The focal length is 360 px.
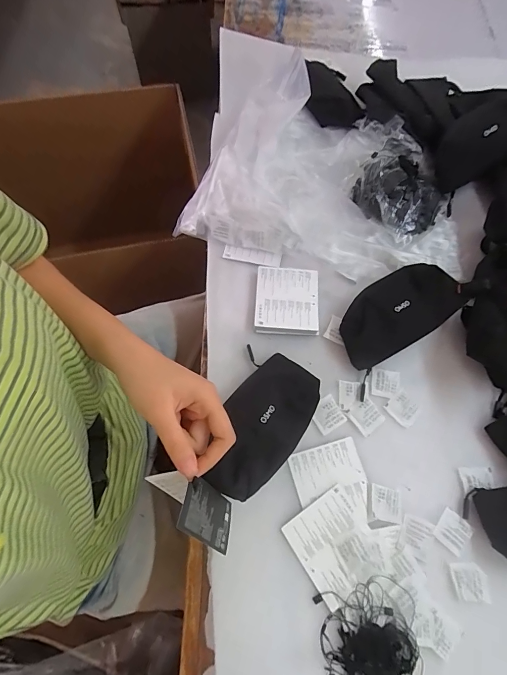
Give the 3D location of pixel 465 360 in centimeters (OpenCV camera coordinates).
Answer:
(29.7, 3.2, 50.1)

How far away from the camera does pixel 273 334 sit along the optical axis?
0.514 m

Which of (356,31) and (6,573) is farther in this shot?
(356,31)

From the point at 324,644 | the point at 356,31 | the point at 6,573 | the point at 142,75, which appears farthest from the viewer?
the point at 142,75

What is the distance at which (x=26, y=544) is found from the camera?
0.241m

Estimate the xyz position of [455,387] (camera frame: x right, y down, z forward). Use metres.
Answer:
(0.278, 0.069, 0.493)

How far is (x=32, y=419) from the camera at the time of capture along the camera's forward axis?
245mm

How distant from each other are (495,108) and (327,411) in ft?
1.756

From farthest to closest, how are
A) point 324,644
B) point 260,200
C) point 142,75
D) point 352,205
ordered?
point 142,75
point 352,205
point 260,200
point 324,644

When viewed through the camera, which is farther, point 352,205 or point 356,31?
point 356,31

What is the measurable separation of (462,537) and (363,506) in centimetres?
11.9

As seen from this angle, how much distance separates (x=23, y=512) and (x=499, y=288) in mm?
566

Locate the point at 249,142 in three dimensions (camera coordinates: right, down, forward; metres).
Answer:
(-0.007, -0.317, 0.581)

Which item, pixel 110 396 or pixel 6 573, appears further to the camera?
pixel 110 396

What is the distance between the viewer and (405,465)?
0.454m

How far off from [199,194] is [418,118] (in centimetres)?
40.3

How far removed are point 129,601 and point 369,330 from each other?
0.477 m

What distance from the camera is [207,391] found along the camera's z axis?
0.300m

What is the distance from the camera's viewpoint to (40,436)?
254 mm

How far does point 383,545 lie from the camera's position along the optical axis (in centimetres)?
41.7

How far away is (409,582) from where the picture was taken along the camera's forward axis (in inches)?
15.79

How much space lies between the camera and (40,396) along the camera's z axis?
0.818 feet

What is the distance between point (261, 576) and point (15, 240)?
42.7cm
